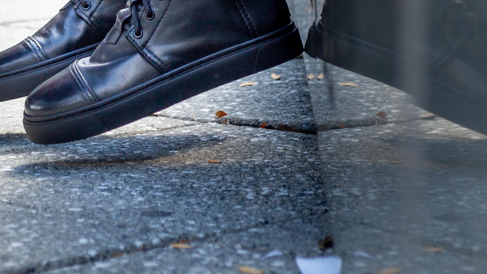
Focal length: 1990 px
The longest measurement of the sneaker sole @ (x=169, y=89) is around 0.28 m.
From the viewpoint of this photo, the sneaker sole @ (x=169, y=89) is 1.93 m away.
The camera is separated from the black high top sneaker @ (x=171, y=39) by 1.94 m.
